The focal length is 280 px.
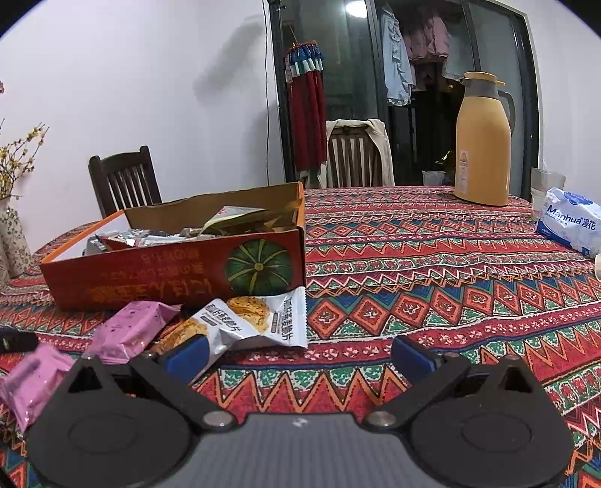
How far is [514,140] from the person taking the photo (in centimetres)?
173.8

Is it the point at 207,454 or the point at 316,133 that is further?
the point at 316,133

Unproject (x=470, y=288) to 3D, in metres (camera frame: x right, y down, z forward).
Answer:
(0.167, 0.018, 0.241)

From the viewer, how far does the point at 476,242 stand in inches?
13.52

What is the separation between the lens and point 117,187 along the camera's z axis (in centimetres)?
91.4

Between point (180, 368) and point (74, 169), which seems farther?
point (74, 169)

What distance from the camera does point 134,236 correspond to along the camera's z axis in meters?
0.334

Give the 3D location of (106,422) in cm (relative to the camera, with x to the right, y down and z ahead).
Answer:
(-4.4, 3.4, 4.5)

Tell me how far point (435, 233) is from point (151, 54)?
1645mm

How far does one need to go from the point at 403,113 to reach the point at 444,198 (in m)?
2.963

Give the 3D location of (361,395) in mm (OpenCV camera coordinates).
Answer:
(37, 76, 157)

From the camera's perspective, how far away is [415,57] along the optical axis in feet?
6.879

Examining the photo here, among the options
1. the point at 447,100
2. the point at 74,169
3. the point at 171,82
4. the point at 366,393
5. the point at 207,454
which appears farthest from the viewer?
the point at 447,100

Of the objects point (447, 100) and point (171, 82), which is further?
point (447, 100)

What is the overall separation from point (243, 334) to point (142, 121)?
55.24 inches

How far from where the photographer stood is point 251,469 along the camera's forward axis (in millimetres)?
41

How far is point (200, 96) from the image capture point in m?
1.607

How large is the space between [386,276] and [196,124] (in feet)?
6.386

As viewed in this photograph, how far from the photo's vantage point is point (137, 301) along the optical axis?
0.774 feet

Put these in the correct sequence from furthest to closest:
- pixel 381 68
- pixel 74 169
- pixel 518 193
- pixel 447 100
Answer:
pixel 447 100 > pixel 518 193 > pixel 381 68 > pixel 74 169

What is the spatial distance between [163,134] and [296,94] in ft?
2.540

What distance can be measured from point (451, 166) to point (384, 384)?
4.069m

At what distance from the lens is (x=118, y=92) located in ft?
2.772
